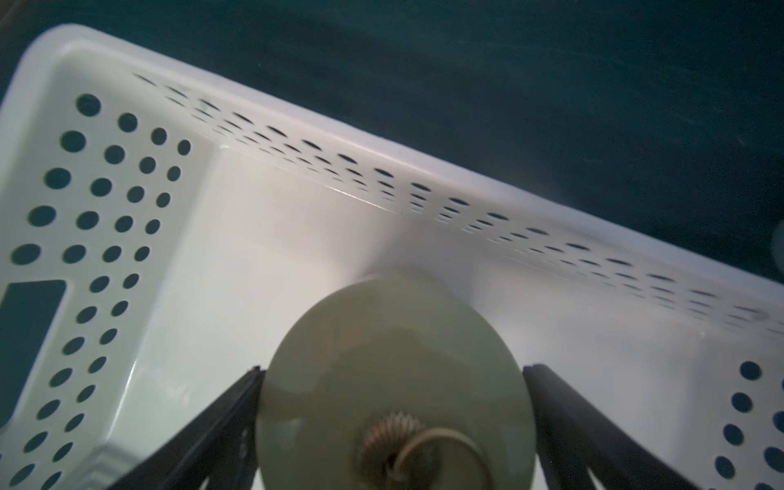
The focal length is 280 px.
| horizontal and vertical gripper correction for the white perforated plastic basket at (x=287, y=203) | 2.6 inches left; 1.1 inches up |
| gripper advance to level with the white perforated plastic basket | 3.8 inches |
